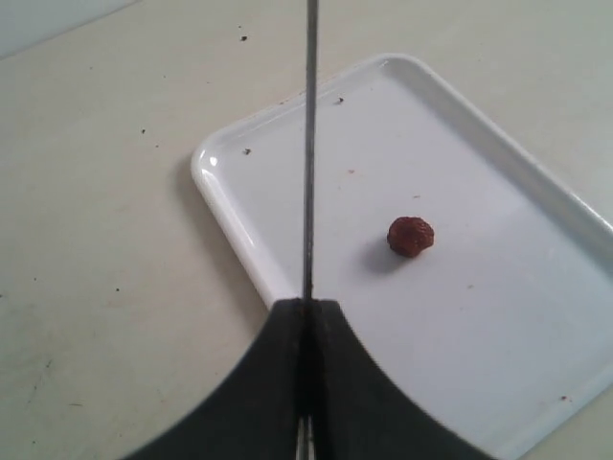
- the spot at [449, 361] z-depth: 25.1 centimetres
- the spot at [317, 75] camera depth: 37.8 centimetres
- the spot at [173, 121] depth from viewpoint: 36.2 centimetres
